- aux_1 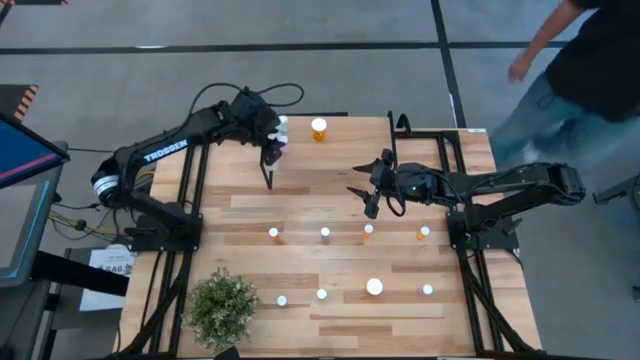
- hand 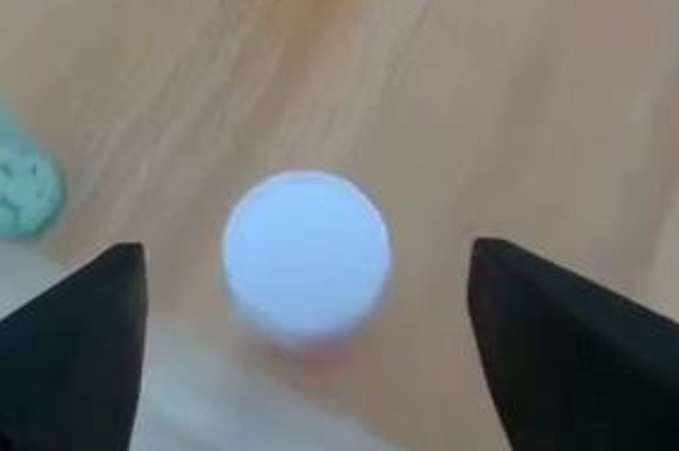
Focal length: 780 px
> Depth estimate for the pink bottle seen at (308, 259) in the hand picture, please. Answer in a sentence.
I'd estimate 12 cm.
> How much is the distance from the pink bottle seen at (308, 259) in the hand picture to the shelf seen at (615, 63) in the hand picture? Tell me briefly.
About 12 cm.
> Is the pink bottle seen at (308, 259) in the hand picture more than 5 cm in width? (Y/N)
N
